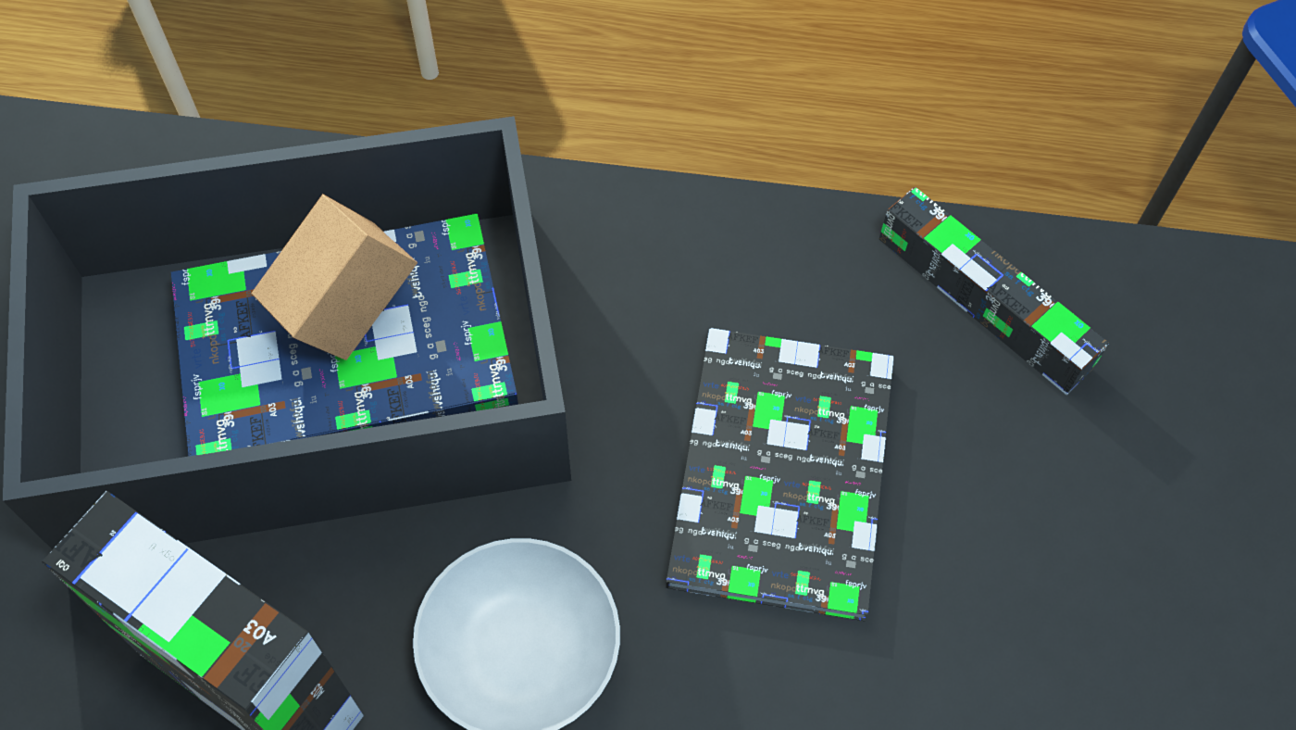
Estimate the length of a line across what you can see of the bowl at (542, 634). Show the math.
Physical span ≈ 14.4 cm
Endpoints: (414, 634), (618, 634)
Span in the image = 618 − 414 = 204 px
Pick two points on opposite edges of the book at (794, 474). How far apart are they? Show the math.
Physical span ≈ 14.7 cm
Endpoints: (688, 457), (879, 488)
Span in the image = √((879 − 688)² + (488 − 457)²) = 193 px
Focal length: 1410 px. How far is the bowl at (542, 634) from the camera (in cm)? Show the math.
Distance from the camera = focal length × physical span / span in the image = 1410 × 14.4 / 204 = 99.5 cm
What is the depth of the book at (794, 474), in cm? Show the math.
Distance from the camera = focal length × physical span / span in the image = 1410 × 14.7 / 193 = 107.4 cm
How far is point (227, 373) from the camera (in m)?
1.081
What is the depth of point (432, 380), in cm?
108.1
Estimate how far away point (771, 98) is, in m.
2.294
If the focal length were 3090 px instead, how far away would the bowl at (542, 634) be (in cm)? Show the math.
Distance from the camera = focal length × physical span / span in the image = 3090 × 14.4 / 204 = 218.1 cm
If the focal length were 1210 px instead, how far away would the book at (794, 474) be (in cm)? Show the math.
Distance from the camera = focal length × physical span / span in the image = 1210 × 14.7 / 193 = 92.2 cm
